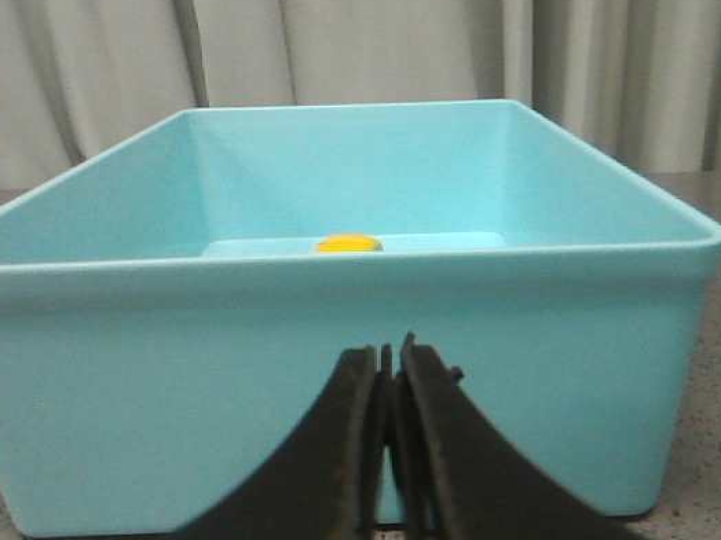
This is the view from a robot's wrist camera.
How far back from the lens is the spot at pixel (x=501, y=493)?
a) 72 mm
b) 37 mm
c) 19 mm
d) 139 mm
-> a
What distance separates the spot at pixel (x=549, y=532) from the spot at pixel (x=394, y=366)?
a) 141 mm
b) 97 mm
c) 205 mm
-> a
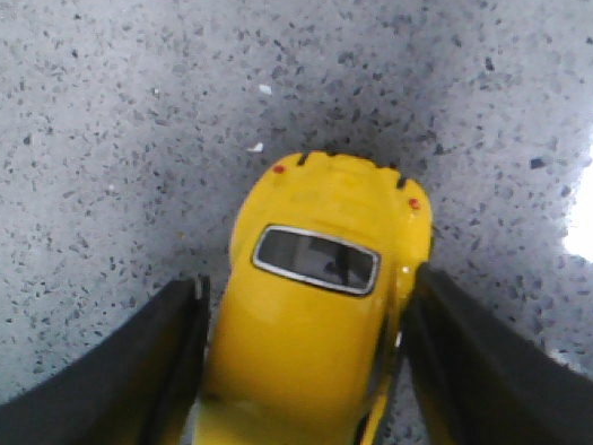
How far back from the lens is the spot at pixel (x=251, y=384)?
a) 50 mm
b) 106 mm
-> b
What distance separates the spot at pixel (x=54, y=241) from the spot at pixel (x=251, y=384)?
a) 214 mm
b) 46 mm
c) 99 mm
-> c
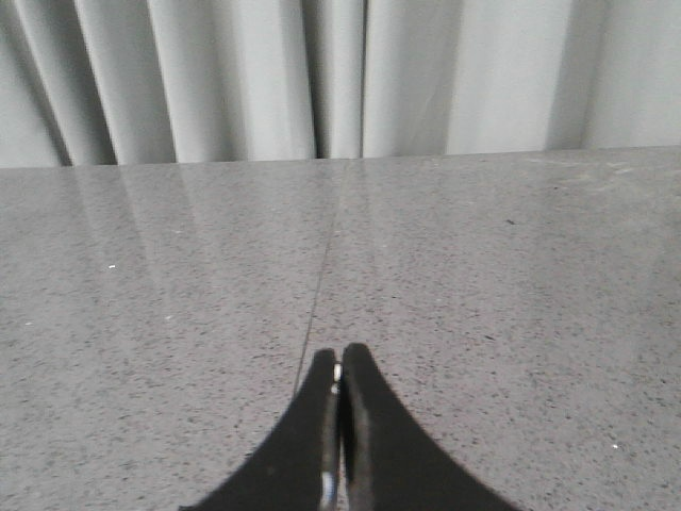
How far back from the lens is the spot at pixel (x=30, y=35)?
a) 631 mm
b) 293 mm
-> a
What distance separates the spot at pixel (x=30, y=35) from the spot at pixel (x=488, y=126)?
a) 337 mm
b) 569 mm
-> b
